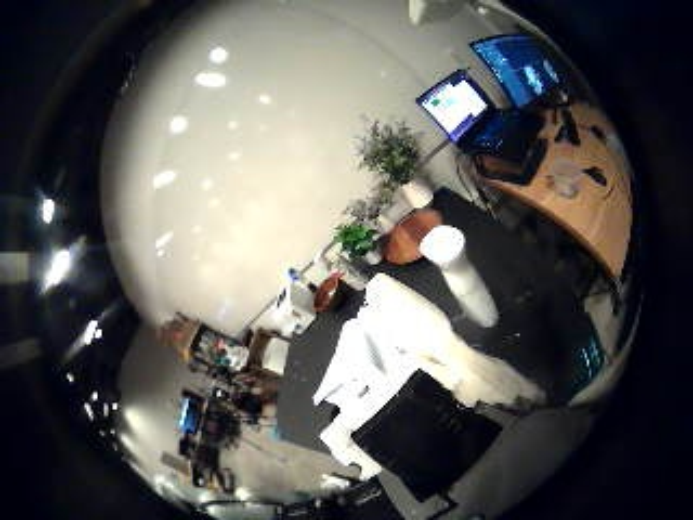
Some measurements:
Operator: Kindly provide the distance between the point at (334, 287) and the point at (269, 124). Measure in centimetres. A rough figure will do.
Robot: 87 centimetres
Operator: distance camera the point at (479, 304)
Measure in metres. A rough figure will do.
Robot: 0.23 metres
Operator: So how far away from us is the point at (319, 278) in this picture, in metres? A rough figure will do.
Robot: 1.13 metres
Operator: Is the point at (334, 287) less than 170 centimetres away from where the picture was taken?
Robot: yes
